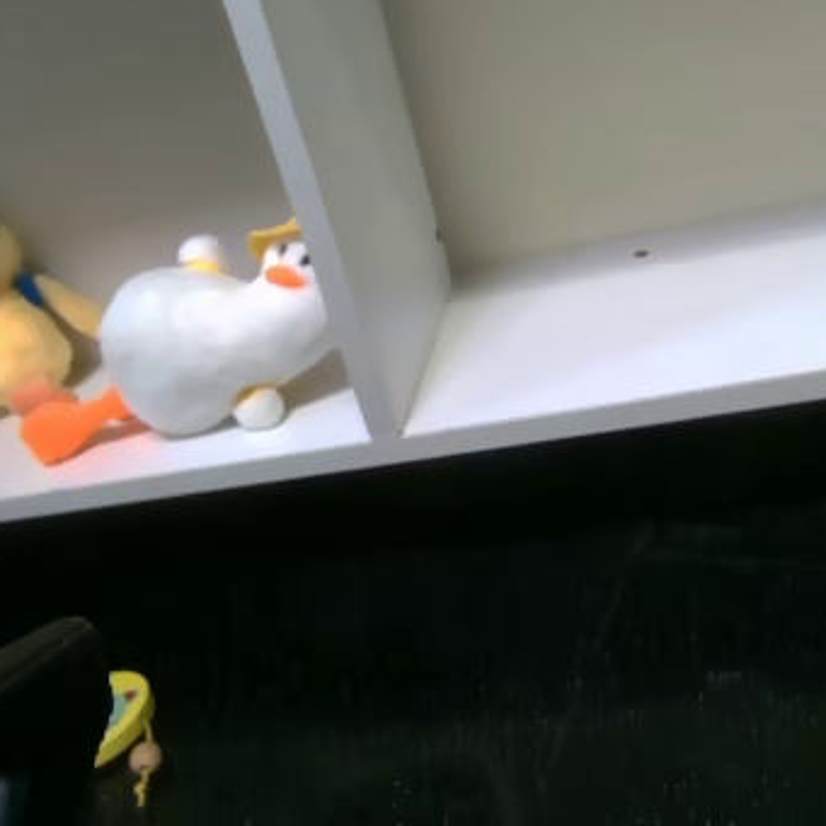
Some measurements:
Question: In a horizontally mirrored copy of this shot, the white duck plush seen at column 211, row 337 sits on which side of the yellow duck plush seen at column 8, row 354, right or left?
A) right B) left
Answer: B

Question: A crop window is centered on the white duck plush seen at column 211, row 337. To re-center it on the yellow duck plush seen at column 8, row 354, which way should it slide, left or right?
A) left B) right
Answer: A

